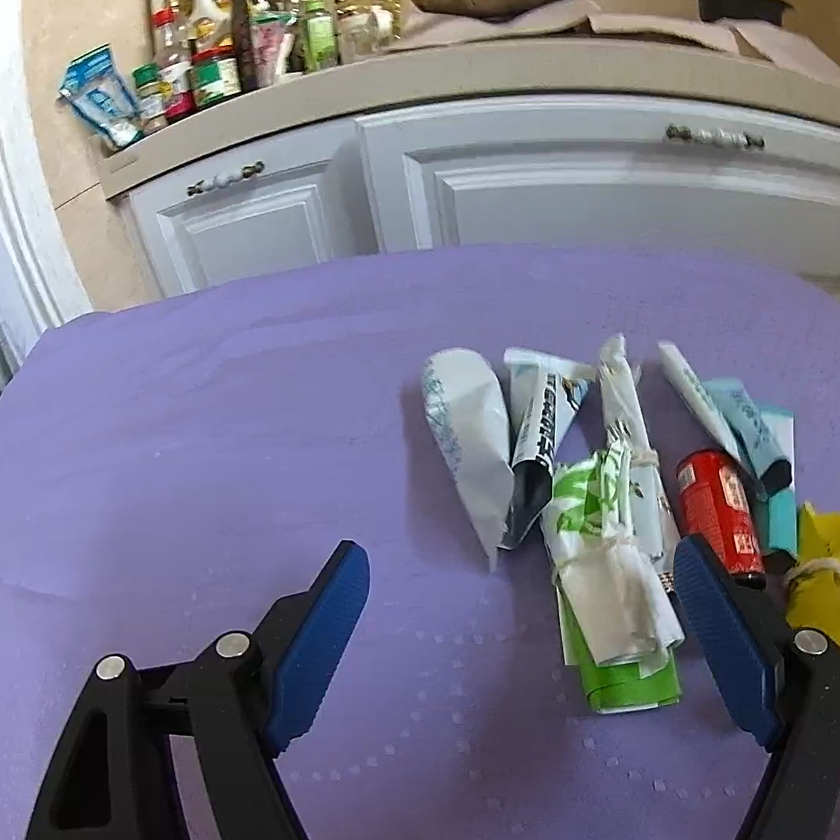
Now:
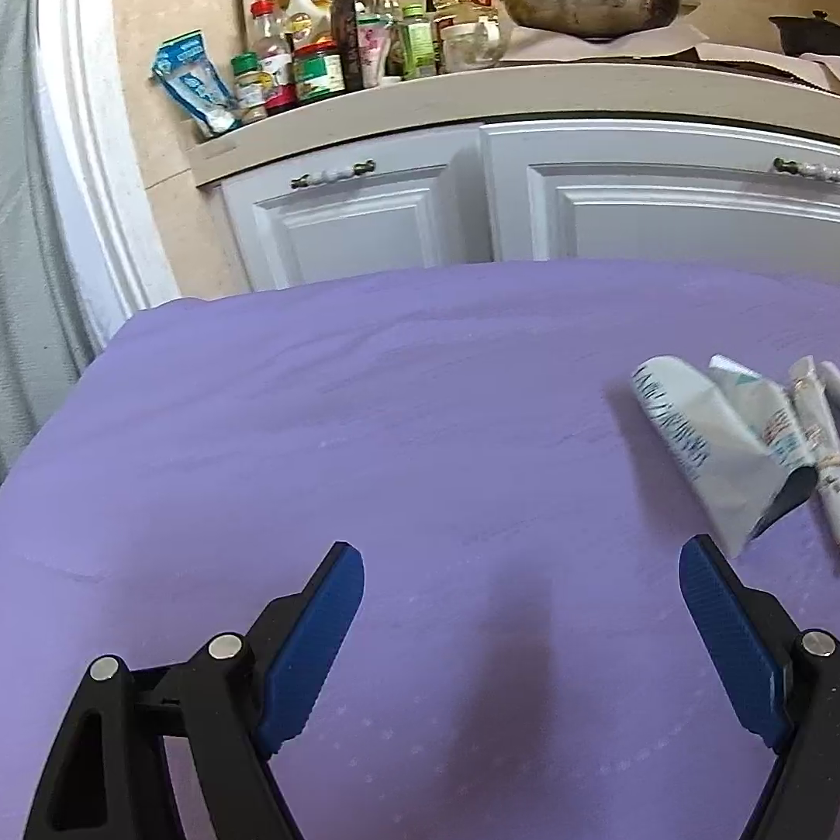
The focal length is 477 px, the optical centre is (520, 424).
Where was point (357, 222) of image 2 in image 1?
[252, 223]
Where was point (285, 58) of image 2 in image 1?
[185, 66]
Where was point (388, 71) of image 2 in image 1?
[291, 67]
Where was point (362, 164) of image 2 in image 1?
[250, 166]
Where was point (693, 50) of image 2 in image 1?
[587, 23]
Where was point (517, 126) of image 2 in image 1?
[394, 114]
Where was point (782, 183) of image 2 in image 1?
[678, 153]
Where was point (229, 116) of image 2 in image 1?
[132, 129]
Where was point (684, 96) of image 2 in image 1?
[570, 70]
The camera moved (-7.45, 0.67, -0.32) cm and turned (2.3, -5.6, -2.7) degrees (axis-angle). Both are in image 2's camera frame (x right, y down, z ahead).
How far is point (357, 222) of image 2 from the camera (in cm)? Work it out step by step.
Match in image 1: (252, 223)
Lens distortion: too large to triangulate
Depth by eye ~ 56.5 cm
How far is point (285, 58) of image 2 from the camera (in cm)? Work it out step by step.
Match in image 1: (185, 66)
Lens distortion: too large to triangulate
Depth by eye ~ 45.8 cm
